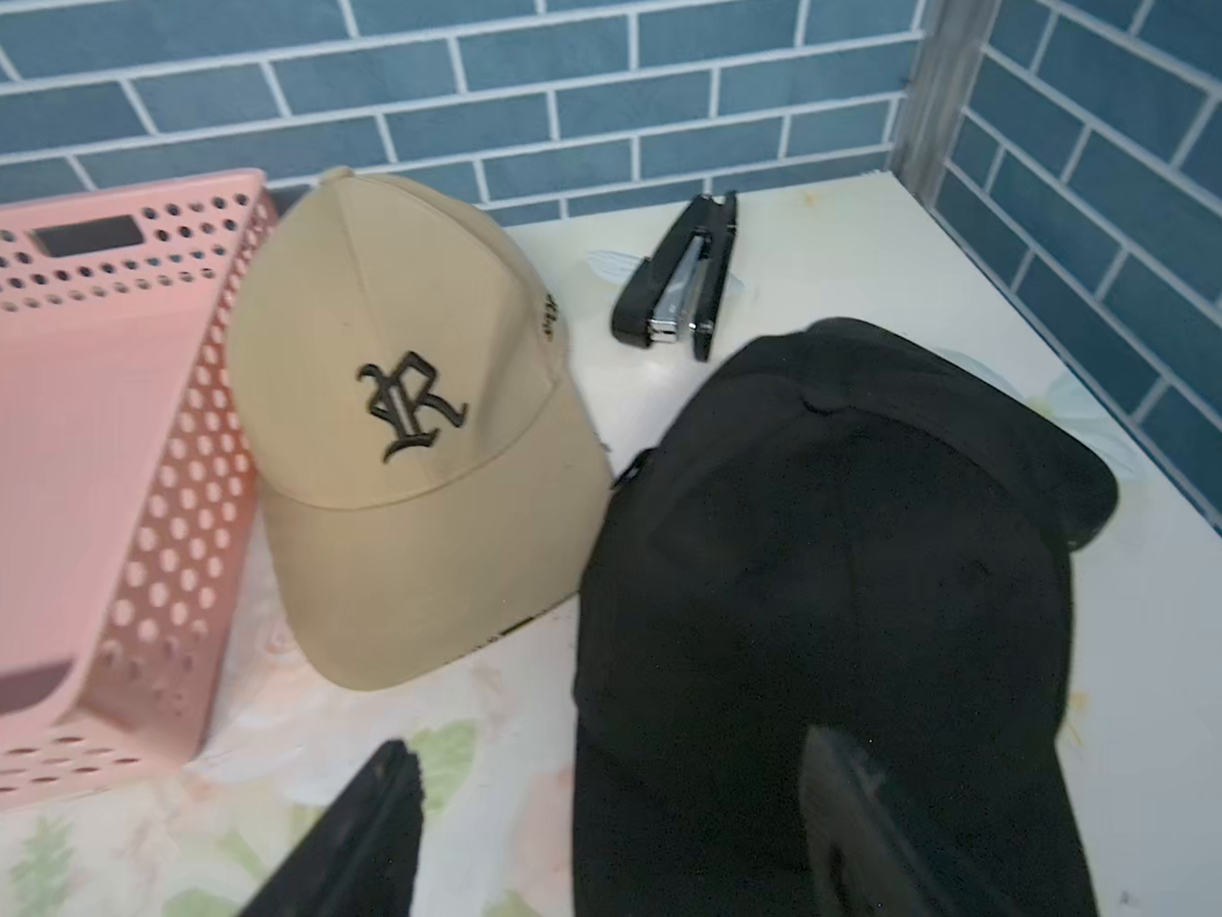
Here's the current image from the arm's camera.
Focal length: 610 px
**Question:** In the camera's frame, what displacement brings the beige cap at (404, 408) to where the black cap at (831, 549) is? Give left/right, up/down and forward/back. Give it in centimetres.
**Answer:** right 16.3 centimetres / down 4.1 centimetres / back 9.3 centimetres

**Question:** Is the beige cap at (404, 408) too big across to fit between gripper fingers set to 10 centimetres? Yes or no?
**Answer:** yes

